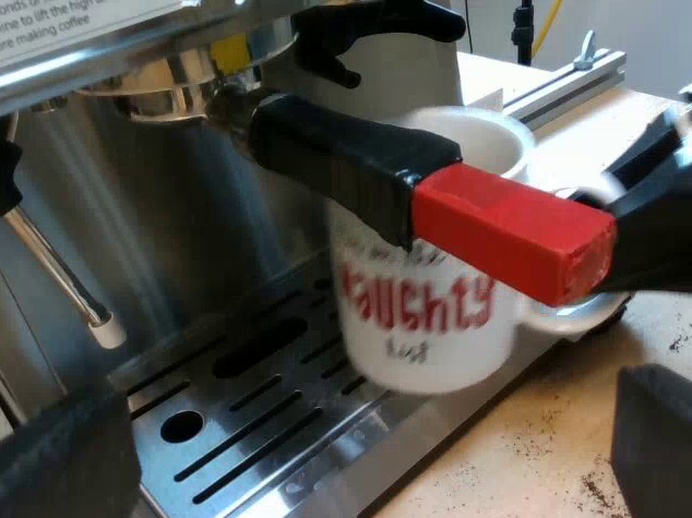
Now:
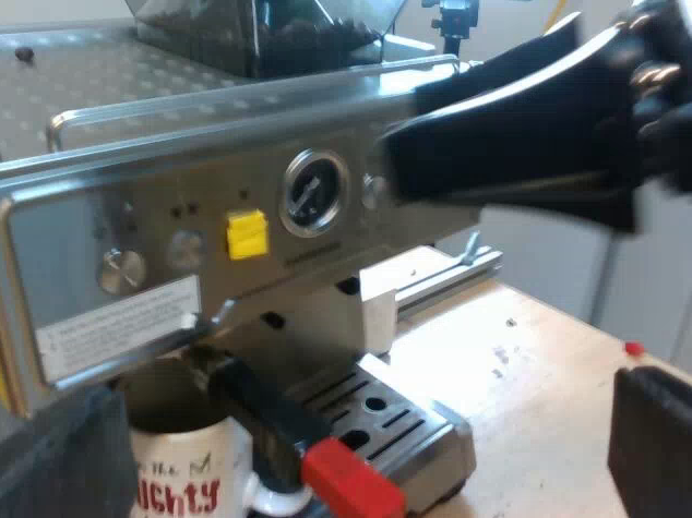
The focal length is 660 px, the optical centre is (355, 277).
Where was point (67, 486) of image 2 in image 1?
on the gripper
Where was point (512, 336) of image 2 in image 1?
hidden
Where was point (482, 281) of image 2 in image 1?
[606, 90]
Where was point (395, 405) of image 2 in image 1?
hidden
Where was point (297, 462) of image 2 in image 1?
[403, 199]
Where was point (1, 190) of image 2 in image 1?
out of view
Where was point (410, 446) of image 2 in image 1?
hidden
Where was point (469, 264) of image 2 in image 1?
[587, 68]
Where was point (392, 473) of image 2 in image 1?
hidden
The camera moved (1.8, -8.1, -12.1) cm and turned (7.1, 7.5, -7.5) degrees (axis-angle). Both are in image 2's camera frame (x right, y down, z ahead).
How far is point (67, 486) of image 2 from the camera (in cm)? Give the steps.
In image 1: it moves with the camera, so can't triangulate
Estimated depth ≈ 9.8 cm
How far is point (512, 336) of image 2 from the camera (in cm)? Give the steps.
In image 1: hidden, so can't triangulate
Estimated depth ≈ 74.4 cm
